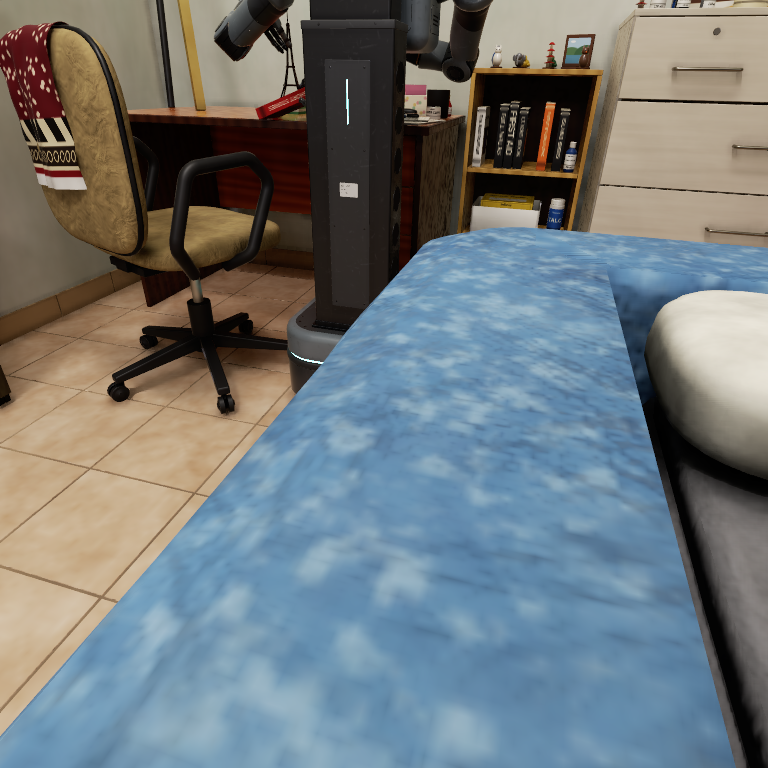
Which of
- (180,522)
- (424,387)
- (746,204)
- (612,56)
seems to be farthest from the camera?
(612,56)

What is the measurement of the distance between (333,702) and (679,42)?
6.232ft

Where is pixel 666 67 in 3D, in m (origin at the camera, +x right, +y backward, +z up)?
(0.820, -1.499, 0.919)

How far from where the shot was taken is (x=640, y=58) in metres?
1.506

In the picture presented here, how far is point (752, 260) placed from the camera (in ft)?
1.508

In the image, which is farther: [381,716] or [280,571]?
[280,571]

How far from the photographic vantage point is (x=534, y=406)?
0.798 feet

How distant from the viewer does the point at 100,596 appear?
0.978 m

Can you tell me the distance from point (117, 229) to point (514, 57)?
4.728 ft

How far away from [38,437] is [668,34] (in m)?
2.081

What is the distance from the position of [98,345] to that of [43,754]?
6.642ft

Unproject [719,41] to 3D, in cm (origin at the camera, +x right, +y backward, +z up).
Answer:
(93.5, -143.9, 95.5)

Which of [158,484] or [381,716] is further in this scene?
[158,484]

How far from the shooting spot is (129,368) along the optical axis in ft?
5.102

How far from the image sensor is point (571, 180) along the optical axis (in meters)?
2.120

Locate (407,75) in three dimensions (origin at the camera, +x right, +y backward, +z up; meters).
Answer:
(0.097, -2.133, 1.274)

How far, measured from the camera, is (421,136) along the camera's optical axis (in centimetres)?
157.3

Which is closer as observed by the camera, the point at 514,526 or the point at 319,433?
the point at 514,526

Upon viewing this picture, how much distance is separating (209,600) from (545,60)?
2.340 meters

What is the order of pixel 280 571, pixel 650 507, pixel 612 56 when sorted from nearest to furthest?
pixel 280 571 < pixel 650 507 < pixel 612 56

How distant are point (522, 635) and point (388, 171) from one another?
120.4cm

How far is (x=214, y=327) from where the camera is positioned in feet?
5.543

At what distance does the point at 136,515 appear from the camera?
1.159 metres
